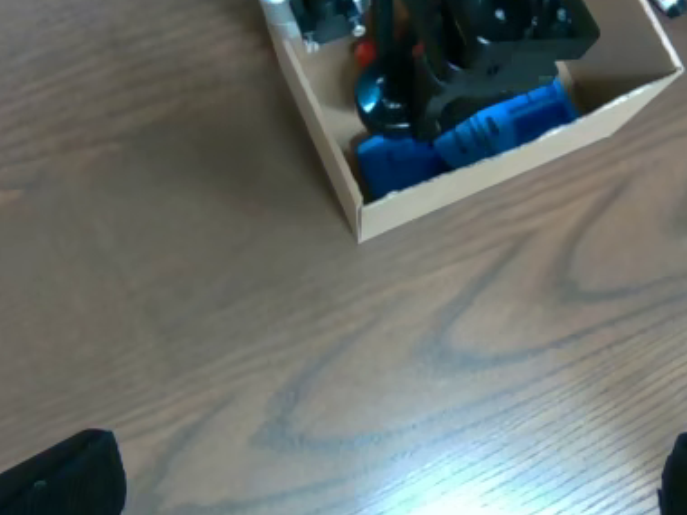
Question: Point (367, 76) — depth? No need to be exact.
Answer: 0.33 meters

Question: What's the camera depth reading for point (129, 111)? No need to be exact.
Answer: 0.41 meters

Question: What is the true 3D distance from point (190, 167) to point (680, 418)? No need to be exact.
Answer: 0.36 meters

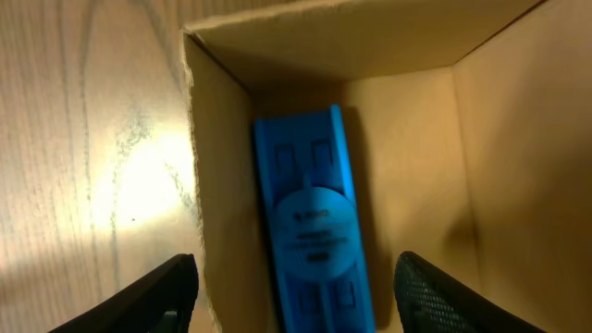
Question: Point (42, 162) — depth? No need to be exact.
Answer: 0.22 meters

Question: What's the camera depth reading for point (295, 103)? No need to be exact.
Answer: 0.20 meters

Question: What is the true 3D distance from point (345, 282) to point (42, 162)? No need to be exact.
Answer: 0.23 meters

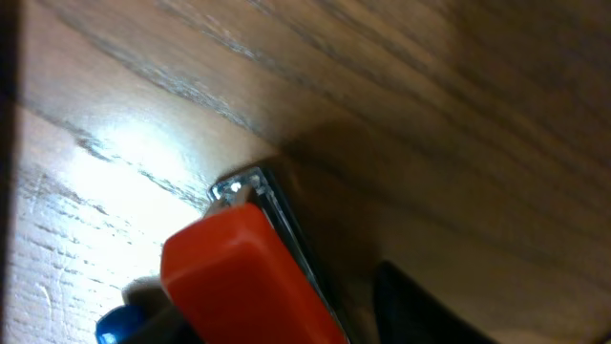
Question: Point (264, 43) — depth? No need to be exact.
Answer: 0.08 meters

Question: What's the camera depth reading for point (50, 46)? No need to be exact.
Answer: 0.08 meters

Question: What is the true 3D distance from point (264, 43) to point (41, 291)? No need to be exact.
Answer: 0.10 meters

